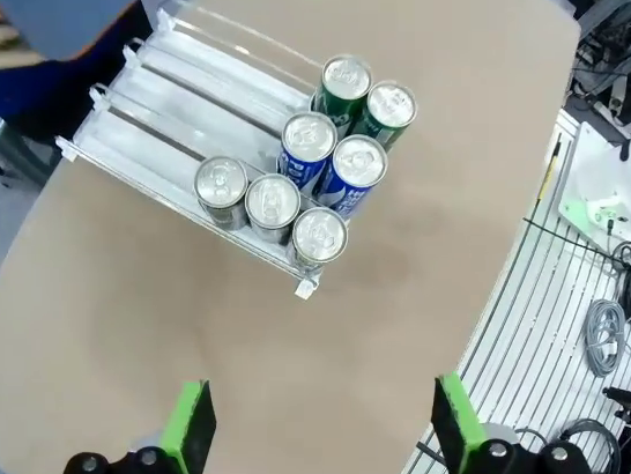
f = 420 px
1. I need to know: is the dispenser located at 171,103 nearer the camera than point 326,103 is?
No.
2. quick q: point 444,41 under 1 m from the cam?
Yes.
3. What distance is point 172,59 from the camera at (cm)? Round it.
About 52 cm.
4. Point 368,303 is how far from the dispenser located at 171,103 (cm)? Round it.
About 36 cm.
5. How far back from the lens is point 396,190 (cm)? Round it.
About 54 cm.
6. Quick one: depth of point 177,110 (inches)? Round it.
About 20 in.
